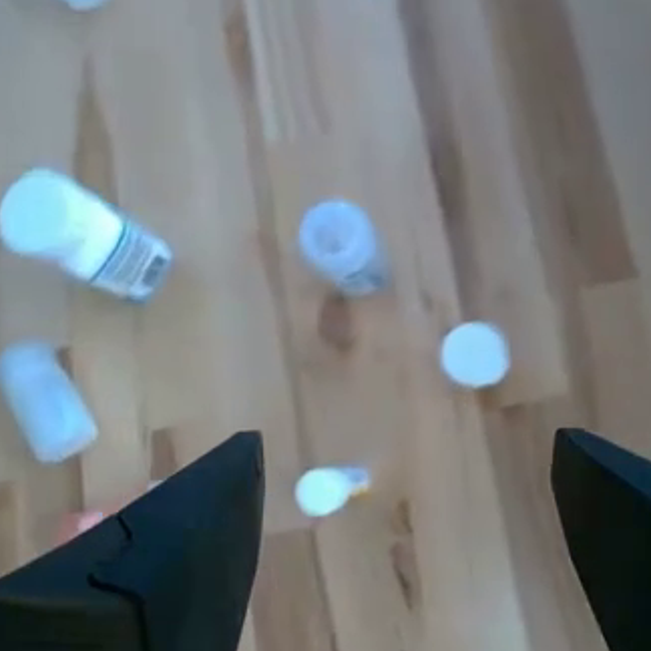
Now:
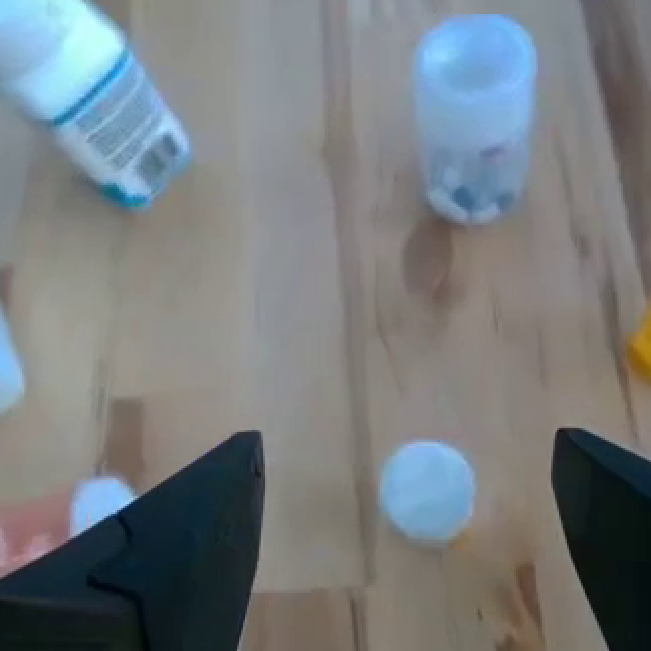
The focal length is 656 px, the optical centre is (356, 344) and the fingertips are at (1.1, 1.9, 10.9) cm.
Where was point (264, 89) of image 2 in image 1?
[214, 201]
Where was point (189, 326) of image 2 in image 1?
[191, 377]
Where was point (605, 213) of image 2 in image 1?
[441, 283]
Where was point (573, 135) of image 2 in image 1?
[420, 225]
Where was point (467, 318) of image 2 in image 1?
[360, 357]
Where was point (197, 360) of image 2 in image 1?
[199, 399]
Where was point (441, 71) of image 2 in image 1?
[312, 241]
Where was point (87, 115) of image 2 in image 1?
[108, 269]
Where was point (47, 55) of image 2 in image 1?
[80, 247]
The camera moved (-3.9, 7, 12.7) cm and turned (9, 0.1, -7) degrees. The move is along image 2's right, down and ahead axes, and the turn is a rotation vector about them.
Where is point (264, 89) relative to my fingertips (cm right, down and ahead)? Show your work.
In image 1: (214, 201)
Lens distortion: small
With the camera's turn undone = (214, 201) rotated by (-9, -0.1, 7) degrees = (228, 290)
Parallax in y = 290 - 89 = 201 px
Pixels from centre = 290 - 344 = -54 px
Depth = (focal length * move down - pixels from centre * move ahead) / parallax = (656 * 7 - (-54) * 12.7) / 201 = (4592 - (-685.8)) / 201 = 5277.8 / 201 = 26.3 cm
Right of the camera = (x - centre x) * depth / focal length = (264 - 356) * 26.3 / 656 = -3.7 cm
Down from the camera = (y - centre y) * depth / focal length = (89 - 344) * 26.3 / 656 = -10.2 cm
Offset = (right, down, depth) - fingertips = (-3.7, -10.2, 26.3) - (1.1, 1.9, 10.9) = (-4.8, -12.1, 15.4) cm
Would the fingertips close on that exact spot? no
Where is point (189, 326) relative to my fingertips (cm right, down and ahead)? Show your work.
In image 1: (191, 377)
Lens distortion: small
With the camera's turn undone = (191, 377) rotated by (-9, -0.1, 7) degrees = (178, 461)
Parallax in y = 461 - 326 = 135 px
Pixels from centre = 461 - 344 = 117 px
Depth = (focal length * move down - pixels from centre * move ahead) / parallax = (656 * 7 - 117 * 12.7) / 135 = (4592 - 1485.9) / 135 = 3106.1 / 135 = 23.0 cm
Right of the camera = (x - centre x) * depth / focal length = (189 - 356) * 23.0 / 656 = -5.9 cm
Down from the camera = (y - centre y) * depth / focal length = (326 - 344) * 23.0 / 656 = -0.6 cm
Offset = (right, down, depth) - fingertips = (-5.9, -0.6, 23.0) - (1.1, 1.9, 10.9) = (-7.0, -2.5, 12.1) cm
Would the fingertips close on that exact spot? no
